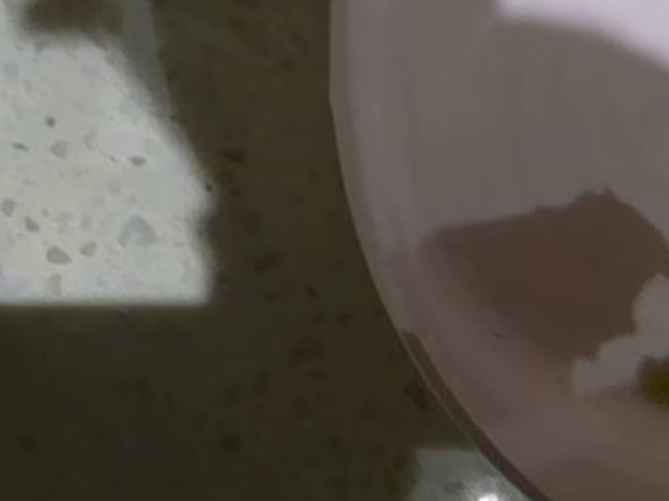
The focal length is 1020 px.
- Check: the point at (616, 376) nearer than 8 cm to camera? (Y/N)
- N
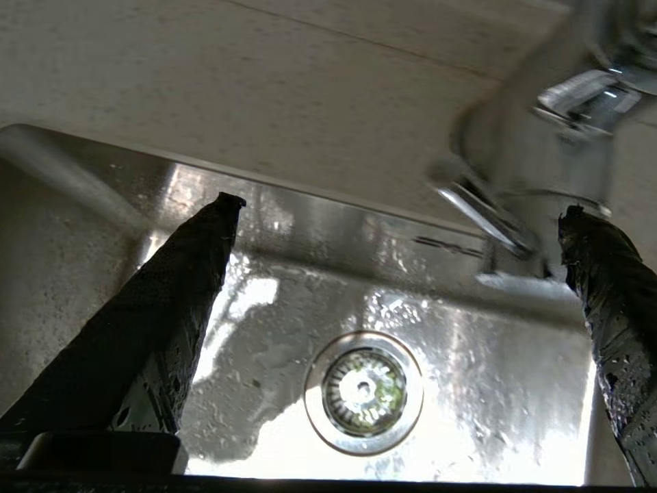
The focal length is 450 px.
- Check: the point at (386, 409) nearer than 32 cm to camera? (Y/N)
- N
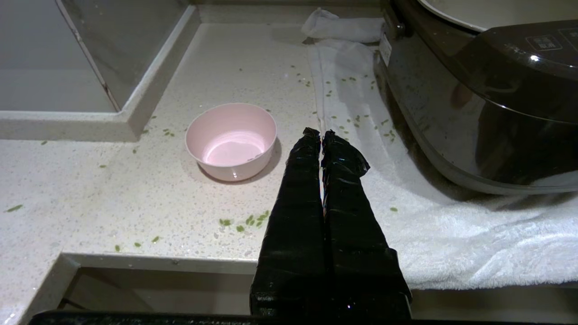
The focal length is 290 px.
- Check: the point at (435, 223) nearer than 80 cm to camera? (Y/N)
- Y
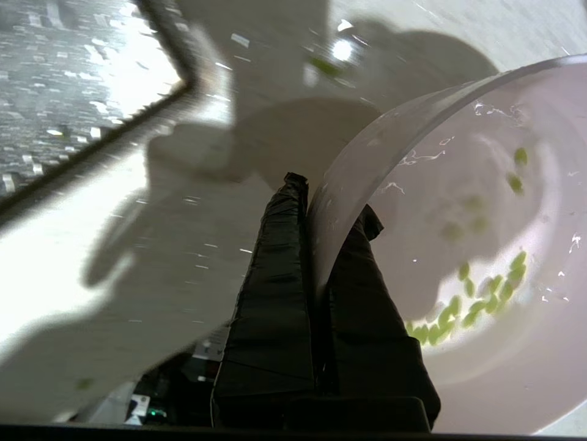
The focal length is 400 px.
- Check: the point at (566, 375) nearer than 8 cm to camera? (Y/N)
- N
